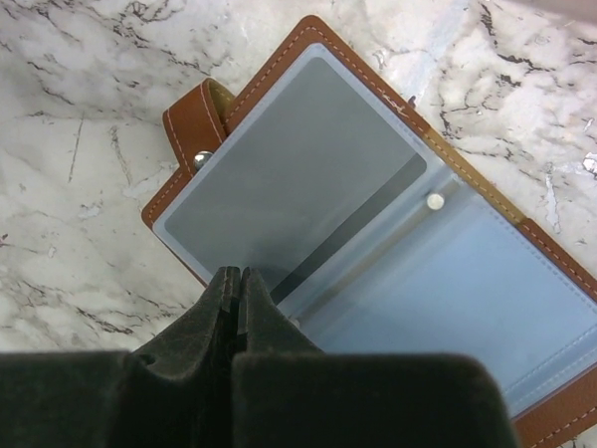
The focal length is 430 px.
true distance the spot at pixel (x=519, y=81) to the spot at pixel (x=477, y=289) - 0.070 metres
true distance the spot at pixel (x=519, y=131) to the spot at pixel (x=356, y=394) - 0.143 metres
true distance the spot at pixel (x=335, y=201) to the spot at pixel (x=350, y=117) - 0.030 metres
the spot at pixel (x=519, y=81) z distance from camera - 0.147 metres
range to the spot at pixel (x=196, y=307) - 0.102 metres
